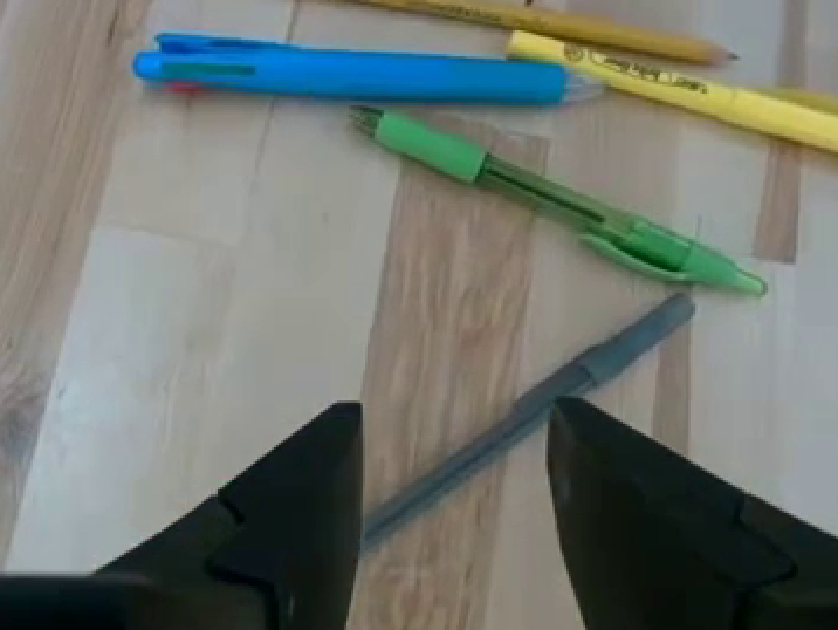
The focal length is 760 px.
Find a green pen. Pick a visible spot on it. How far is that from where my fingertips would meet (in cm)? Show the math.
Where the fingertips would meet: pixel (462, 437), depth ≈ 11.0 cm
Green pen: pixel (623, 237), depth ≈ 23.7 cm
Forward = object depth - fingertip depth = 23.7 - 11.0 = 12.7 cm
Right of the fingertips ≈ 6.2 cm
Down from the fingertips ≈ -4.0 cm
Total distance = √(forward² + right² + down²) = √(12.7² + 6.2² + (-4.0)²) = 14.7 cm
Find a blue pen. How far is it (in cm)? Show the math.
Pixel: (195, 62)
Opposite edges: (137, 58), (599, 91)
Apparent size = √((599 - 137)² + (91 - 58)²) = 463 px
Actual size ≈ 14.8 cm
Distance from the camera = focal length × actual size / apparent size = 760 × 14.8 / 463 = 24.3 cm
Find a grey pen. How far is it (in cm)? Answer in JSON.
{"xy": [602, 364], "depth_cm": 23.3}
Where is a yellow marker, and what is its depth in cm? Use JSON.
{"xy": [815, 120], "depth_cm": 25.0}
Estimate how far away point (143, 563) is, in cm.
6.3
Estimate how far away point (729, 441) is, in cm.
23.5
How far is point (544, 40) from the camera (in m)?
0.25
